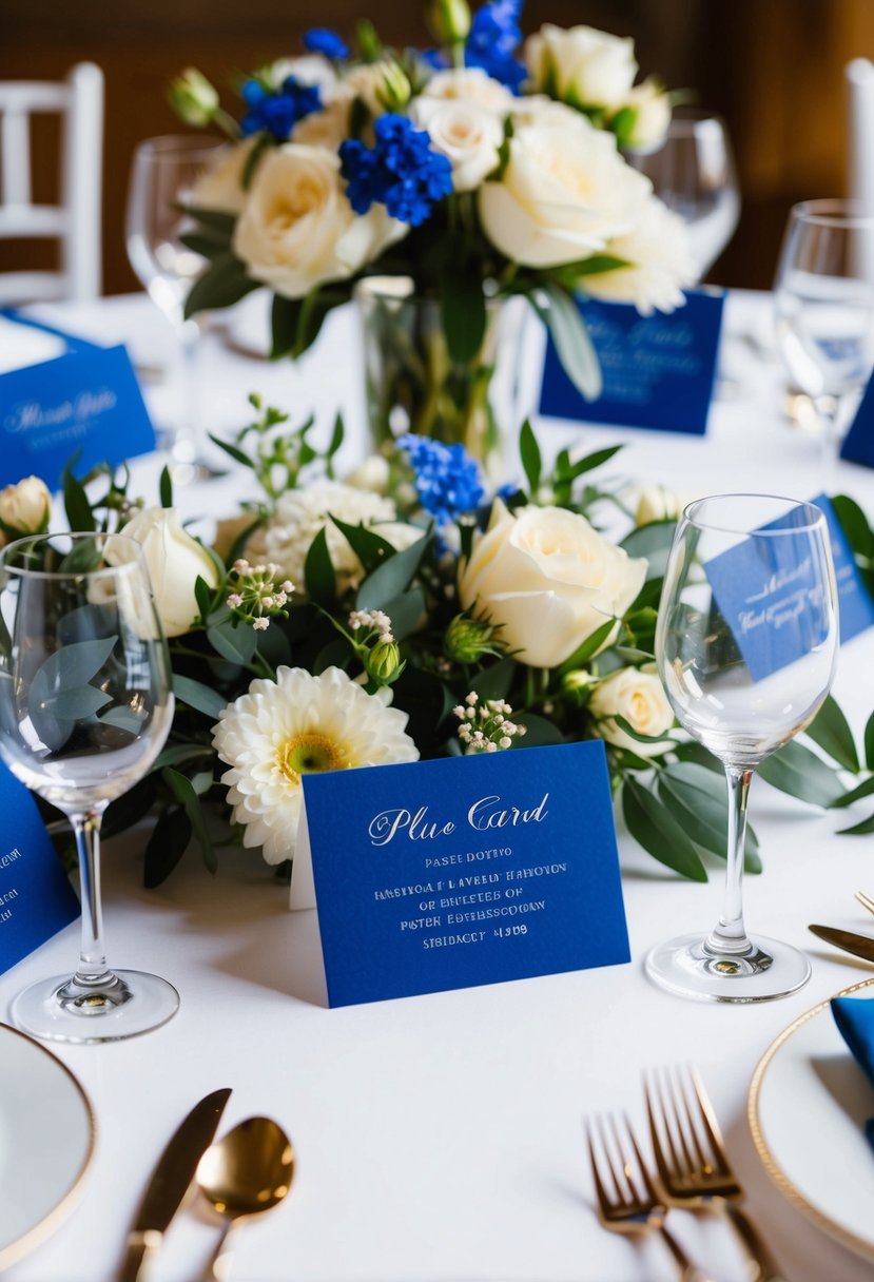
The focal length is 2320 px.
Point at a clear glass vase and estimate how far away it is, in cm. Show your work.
Pixel: (432, 373)
Opposite edges: (355, 291), (501, 458)
Span in the image = √((501 − 355)² + (458 − 291)²) = 222 px
Physical span ≈ 12.9 cm
Depth = focal length × physical span / span in the image = 2320 × 12.9 / 222 = 134.8 cm
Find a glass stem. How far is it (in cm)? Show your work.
Pixel: (735, 868)
Opposite edges: (730, 951), (739, 770)
Span in the image = √((739 − 730)² + (951 − 770)²) = 181 px
Physical span ≈ 7.2 cm
Depth = focal length × physical span / span in the image = 2320 × 7.2 / 181 = 92.3 cm
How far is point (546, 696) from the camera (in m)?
1.003
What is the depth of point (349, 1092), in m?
0.855
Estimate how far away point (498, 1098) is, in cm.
85.2
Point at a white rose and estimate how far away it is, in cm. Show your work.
Pixel: (546, 581)
Opposite edges: (463, 567), (636, 595)
Span in the image = √((636 − 463)² + (595 − 567)²) = 175 px
Physical span ≈ 7.4 cm
Depth = focal length × physical span / span in the image = 2320 × 7.4 / 175 = 98.1 cm
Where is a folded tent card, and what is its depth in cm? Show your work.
Pixel: (460, 872)
Opposite edges: (291, 892), (614, 852)
Span in the image = √((614 − 291)² + (892 − 852)²) = 325 px
Physical span ≈ 12.8 cm
Depth = focal length × physical span / span in the image = 2320 × 12.8 / 325 = 91.4 cm
